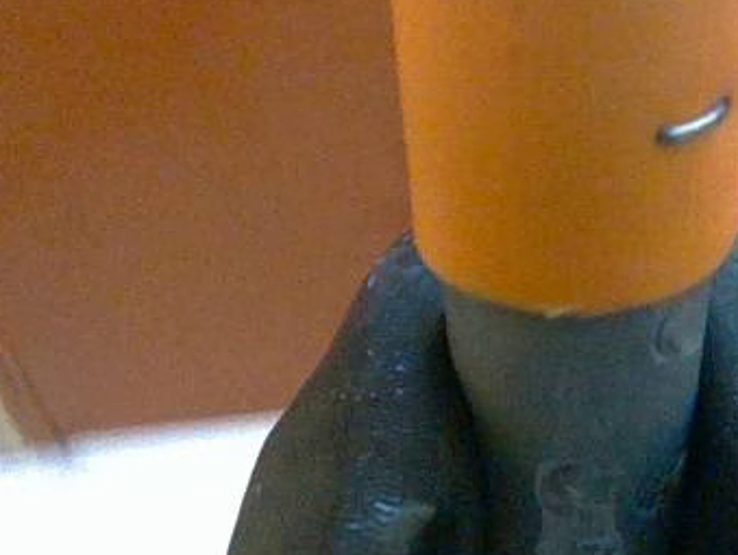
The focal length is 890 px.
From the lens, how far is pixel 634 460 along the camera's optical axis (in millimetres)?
66

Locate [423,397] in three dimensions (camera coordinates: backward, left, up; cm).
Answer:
(-6.6, -0.4, -0.9)

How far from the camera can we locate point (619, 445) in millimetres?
64

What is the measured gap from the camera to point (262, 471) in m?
0.068

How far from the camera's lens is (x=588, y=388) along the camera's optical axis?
0.201 feet

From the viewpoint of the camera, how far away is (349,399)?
66 millimetres

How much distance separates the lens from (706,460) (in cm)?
6.4

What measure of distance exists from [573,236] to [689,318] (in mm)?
12

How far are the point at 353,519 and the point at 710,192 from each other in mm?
31

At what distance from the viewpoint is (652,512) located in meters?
0.070

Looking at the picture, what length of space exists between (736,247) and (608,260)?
0.79 inches

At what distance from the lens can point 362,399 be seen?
0.215ft

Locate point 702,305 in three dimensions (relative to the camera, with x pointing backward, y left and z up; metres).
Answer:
(-0.060, -0.023, -0.002)

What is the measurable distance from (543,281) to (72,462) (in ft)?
4.024

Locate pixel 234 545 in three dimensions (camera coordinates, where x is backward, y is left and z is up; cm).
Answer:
(-6.5, 0.9, -1.9)

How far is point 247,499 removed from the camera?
0.068 metres
